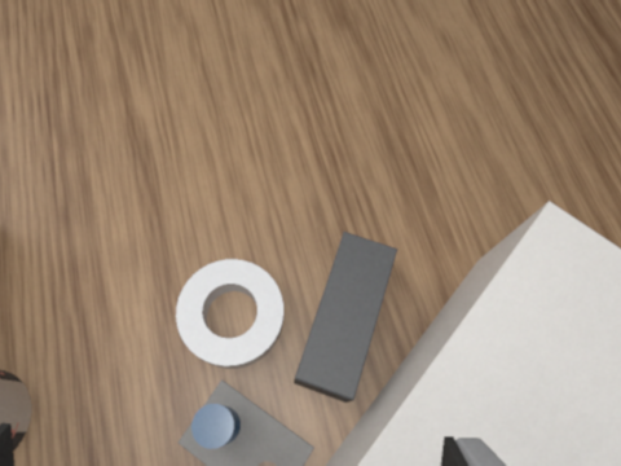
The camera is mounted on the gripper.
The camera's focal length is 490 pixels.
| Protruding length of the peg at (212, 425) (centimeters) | 3.9cm |
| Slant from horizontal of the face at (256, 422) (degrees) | 0 deg |
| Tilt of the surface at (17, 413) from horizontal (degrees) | 90 deg |
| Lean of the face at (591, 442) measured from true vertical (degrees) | 90 deg |
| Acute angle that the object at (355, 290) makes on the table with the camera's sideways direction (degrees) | 71 deg |
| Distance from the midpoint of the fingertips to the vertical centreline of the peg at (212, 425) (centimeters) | 2.2cm |
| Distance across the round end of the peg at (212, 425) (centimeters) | 2.0cm |
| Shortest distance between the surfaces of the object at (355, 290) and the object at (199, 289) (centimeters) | 1.7cm |
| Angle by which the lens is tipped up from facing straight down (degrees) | 21 deg |
